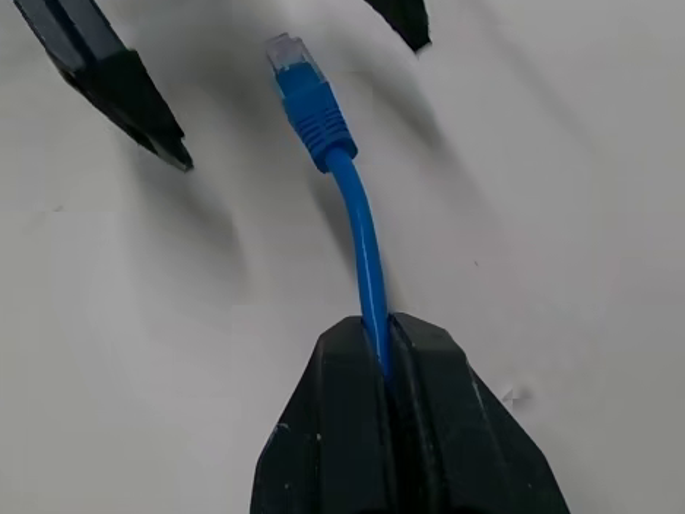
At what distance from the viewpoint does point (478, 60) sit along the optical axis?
22.0cm

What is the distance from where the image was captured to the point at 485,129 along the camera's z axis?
20.2 centimetres

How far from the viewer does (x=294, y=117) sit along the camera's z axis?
13.2 cm

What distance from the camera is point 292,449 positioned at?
66 mm

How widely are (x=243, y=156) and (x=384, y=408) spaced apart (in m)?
0.140

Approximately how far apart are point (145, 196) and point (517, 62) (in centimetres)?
14.4

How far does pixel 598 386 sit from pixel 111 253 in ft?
0.472

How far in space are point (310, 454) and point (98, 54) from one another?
0.397 feet

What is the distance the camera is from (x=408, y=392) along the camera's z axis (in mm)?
74

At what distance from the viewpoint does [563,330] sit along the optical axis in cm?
15.9

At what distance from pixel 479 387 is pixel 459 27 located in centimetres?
19.1

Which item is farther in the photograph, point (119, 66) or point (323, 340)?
point (119, 66)

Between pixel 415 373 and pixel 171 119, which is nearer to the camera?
pixel 415 373

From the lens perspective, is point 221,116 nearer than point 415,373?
No

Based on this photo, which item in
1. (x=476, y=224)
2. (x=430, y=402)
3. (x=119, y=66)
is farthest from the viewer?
(x=476, y=224)

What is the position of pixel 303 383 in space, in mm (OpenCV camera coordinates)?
(-5, 17, 76)

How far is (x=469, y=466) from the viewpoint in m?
0.062

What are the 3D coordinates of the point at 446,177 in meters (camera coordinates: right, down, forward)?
(0.034, -0.026, 0.190)

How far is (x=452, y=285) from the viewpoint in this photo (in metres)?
0.167

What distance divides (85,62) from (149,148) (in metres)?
0.025

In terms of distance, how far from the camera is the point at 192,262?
17.4 centimetres

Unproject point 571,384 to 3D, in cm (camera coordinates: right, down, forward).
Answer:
(5.9, 3.3, 15.0)

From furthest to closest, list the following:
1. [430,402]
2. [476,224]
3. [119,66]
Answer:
[476,224] > [119,66] > [430,402]
